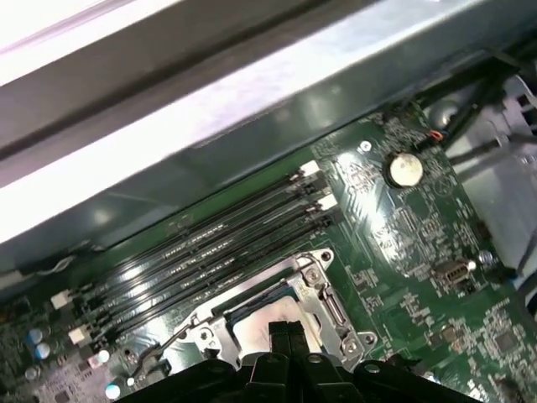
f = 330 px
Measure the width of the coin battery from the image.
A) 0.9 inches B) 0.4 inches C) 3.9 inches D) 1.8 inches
A
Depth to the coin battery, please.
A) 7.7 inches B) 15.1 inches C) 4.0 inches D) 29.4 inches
A
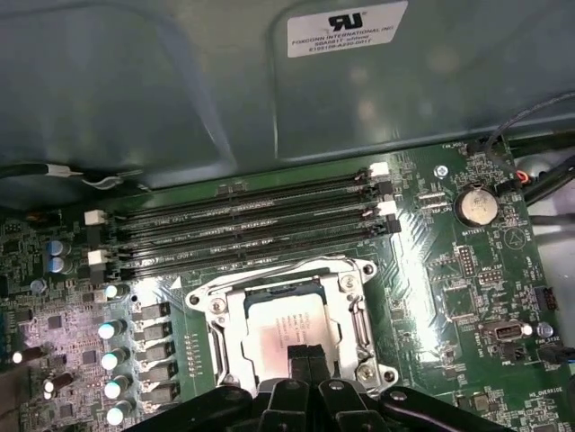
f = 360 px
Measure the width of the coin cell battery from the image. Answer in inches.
0.9 inches
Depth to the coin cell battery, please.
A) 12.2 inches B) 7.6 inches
B
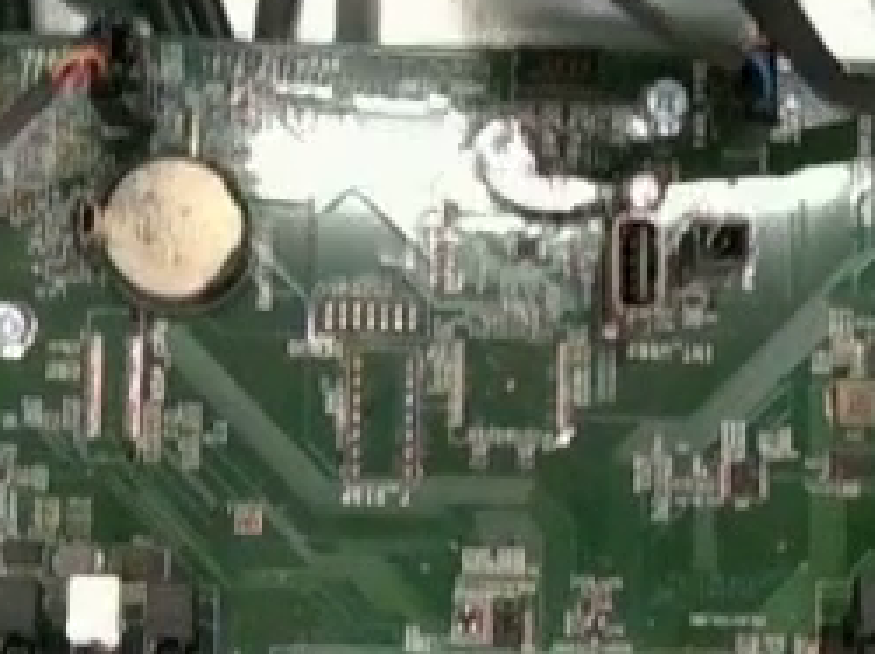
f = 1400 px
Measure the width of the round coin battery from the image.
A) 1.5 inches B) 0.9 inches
B
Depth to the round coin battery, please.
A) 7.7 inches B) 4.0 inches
A
